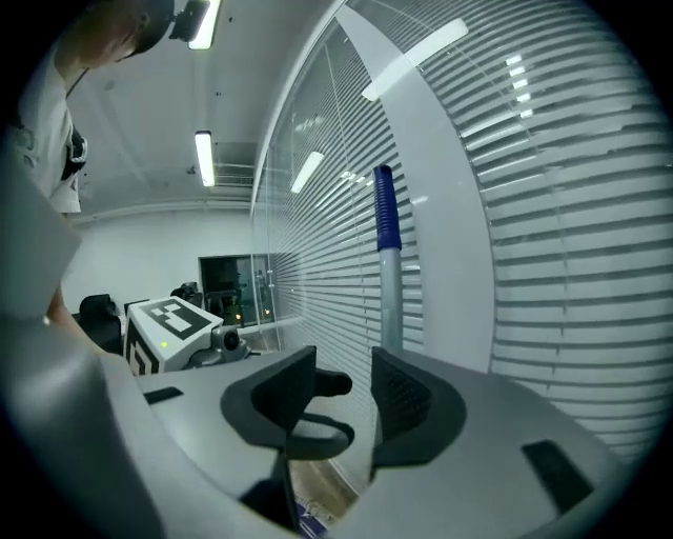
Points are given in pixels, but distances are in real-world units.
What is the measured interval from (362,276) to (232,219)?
416.2 centimetres

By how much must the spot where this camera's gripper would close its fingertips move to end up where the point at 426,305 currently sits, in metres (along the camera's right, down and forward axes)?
(0.133, 0.000, 0.106)

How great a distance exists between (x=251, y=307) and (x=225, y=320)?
73.9 cm

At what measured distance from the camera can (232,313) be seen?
11.400ft

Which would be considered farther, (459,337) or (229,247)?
(229,247)

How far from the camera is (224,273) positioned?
3.378 meters

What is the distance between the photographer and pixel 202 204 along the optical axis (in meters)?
2.694

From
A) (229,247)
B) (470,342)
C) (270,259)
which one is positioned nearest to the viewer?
(470,342)

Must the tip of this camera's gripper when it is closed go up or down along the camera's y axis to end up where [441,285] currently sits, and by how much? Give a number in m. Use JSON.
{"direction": "up", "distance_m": 0.031}

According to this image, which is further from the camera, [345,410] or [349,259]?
[345,410]

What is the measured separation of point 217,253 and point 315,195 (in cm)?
382.7

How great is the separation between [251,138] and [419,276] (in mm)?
3628

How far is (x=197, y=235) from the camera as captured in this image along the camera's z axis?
9.379 ft

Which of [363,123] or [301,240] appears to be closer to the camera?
[363,123]

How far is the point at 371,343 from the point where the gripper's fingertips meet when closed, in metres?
0.257

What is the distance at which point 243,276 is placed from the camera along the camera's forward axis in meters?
3.646

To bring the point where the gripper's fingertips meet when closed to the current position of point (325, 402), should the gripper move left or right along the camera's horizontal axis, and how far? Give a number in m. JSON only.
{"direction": "left", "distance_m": 0.054}

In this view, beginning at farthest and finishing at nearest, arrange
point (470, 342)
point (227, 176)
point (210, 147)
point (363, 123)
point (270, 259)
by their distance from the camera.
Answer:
1. point (227, 176)
2. point (210, 147)
3. point (270, 259)
4. point (363, 123)
5. point (470, 342)

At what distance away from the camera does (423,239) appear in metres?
0.211

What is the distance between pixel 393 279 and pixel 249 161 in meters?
4.027

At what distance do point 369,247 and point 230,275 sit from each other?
4.190 metres

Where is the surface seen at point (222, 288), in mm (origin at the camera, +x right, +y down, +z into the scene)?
(-2864, 475, 3351)

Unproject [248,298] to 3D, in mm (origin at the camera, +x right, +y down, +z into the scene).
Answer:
(-2333, 741, 3714)

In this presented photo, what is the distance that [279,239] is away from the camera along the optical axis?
0.968 meters

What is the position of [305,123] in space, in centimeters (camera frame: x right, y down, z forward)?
(-15.6, -66.2, 56.4)

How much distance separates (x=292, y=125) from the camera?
2.366 feet

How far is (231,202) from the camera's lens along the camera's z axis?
10.004 ft
